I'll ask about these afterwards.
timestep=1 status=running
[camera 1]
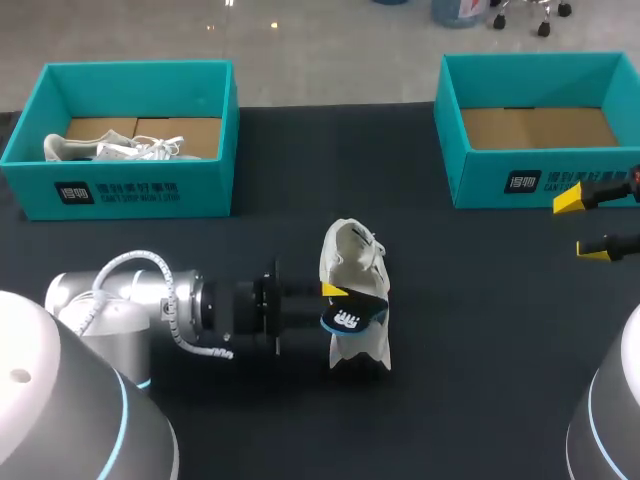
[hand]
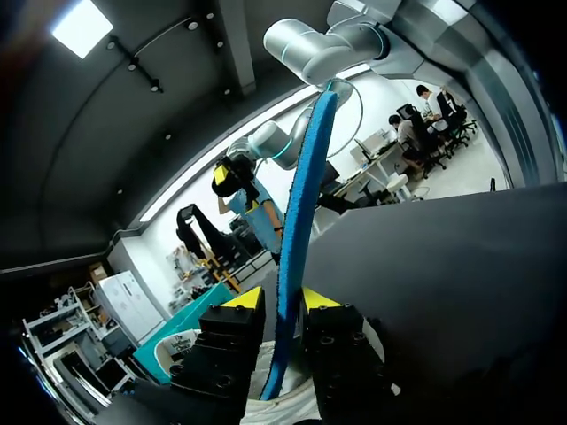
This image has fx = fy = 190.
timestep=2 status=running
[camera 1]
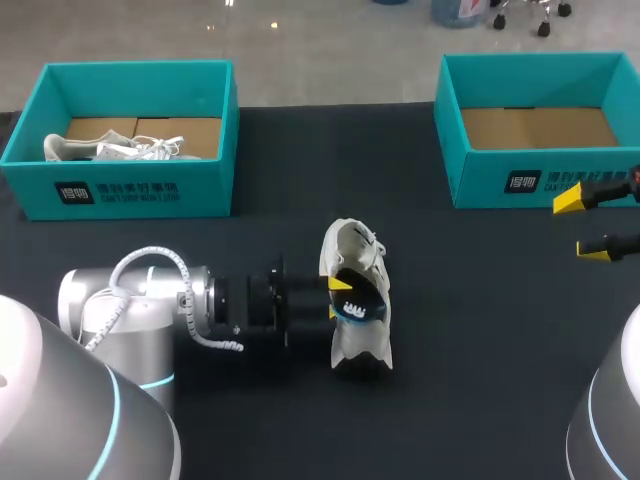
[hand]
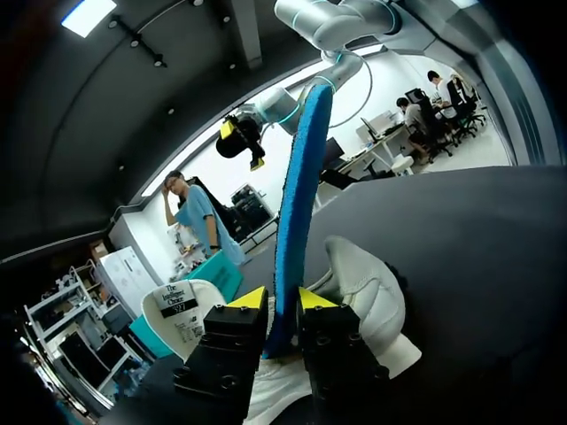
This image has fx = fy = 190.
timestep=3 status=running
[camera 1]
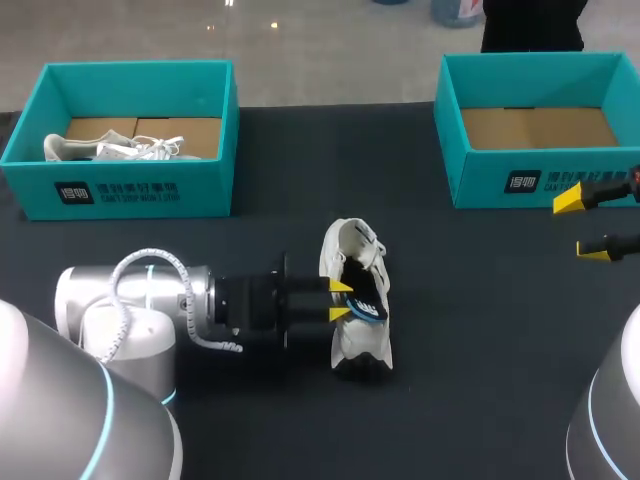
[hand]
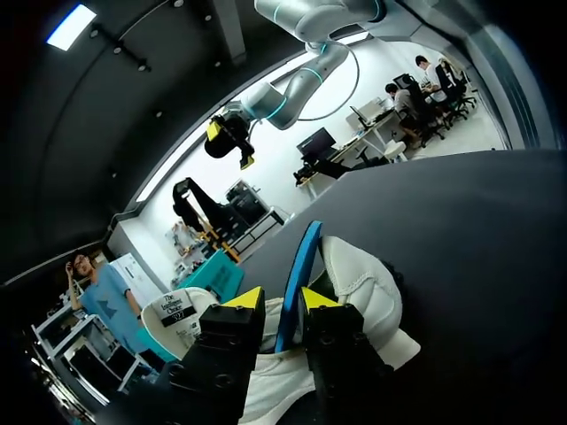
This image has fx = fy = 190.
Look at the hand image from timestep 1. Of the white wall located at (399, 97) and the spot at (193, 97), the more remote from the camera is the white wall located at (399, 97).
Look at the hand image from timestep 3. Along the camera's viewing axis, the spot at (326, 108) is ten feet out.
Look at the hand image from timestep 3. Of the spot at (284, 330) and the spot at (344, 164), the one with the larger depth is the spot at (344, 164).
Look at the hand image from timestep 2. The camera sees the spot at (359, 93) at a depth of ten feet.
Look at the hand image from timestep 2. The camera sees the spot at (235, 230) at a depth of nine feet.
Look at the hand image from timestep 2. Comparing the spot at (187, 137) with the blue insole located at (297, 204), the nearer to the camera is the blue insole located at (297, 204).
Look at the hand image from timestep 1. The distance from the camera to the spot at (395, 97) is eleven feet.
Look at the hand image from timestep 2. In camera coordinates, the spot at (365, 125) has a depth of nine feet.
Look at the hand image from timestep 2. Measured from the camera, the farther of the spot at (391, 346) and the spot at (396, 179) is the spot at (396, 179).
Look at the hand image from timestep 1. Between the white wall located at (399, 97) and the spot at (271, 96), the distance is ten feet.
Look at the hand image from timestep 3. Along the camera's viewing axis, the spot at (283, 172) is ten feet out.
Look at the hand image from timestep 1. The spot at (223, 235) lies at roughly nine feet from the camera.
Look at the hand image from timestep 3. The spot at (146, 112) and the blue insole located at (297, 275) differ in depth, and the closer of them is the blue insole located at (297, 275).
